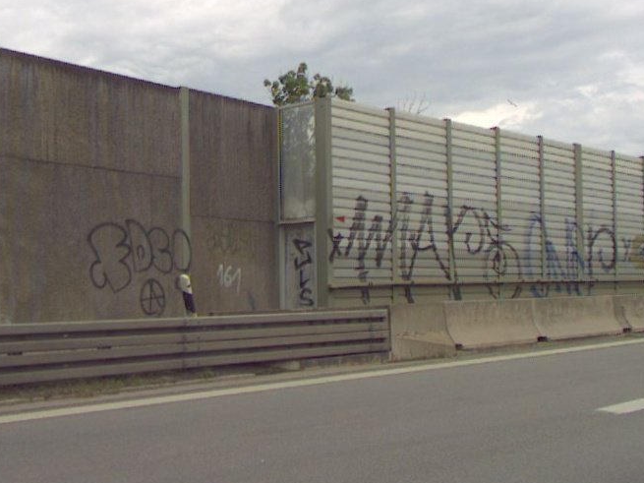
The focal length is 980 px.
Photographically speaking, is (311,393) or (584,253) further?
(584,253)

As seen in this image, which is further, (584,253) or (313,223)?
(584,253)

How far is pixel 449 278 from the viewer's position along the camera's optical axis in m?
19.7

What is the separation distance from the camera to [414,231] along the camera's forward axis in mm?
19007

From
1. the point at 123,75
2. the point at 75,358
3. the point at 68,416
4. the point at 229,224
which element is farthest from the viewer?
the point at 229,224

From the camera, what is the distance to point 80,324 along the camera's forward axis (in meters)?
10.9

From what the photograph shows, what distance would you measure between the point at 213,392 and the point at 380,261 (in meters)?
7.29

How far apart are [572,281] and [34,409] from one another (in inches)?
668

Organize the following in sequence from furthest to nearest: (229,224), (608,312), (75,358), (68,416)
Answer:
1. (608,312)
2. (229,224)
3. (75,358)
4. (68,416)

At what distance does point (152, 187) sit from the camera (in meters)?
14.9

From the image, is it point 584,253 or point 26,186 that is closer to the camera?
point 26,186

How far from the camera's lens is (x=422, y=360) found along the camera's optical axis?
15.9 m

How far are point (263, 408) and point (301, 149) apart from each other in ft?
26.3

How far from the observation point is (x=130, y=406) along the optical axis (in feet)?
32.5

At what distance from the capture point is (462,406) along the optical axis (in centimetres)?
1061

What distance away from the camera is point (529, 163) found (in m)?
22.8

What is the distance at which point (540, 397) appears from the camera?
11.6m

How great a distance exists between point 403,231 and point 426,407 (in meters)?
8.35

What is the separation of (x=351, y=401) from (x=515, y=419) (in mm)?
1733

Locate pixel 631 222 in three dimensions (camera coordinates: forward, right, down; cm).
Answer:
(2698, 760, -45)

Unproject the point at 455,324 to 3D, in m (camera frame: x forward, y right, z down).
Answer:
(17.30, 2.16, 1.34)

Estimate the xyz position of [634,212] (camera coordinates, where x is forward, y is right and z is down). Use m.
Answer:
(27.30, 7.78, -0.67)

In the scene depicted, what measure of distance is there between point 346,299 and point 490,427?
7.87 meters
